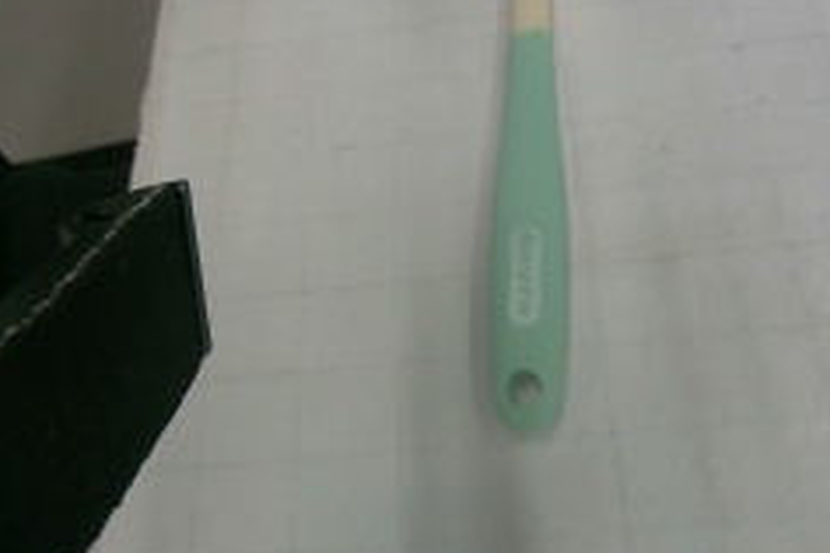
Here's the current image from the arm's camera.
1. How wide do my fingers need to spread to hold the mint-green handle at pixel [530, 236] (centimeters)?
I'd put it at 1.7 centimeters.
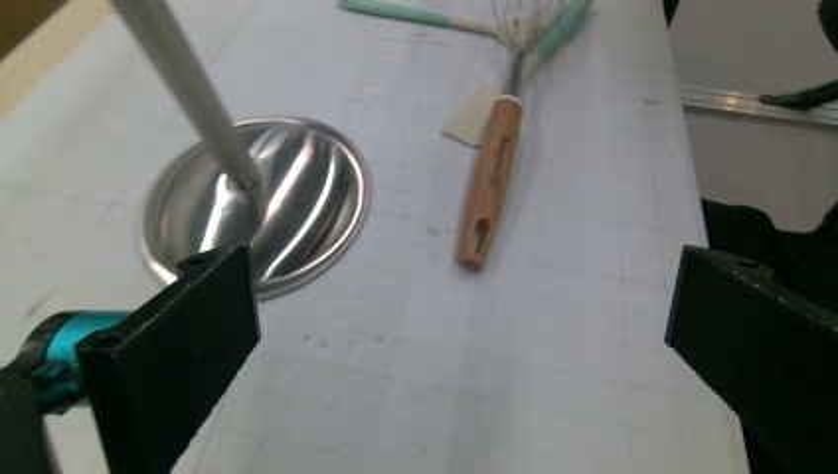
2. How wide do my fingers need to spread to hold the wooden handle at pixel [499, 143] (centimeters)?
I'd put it at 2.1 centimeters.
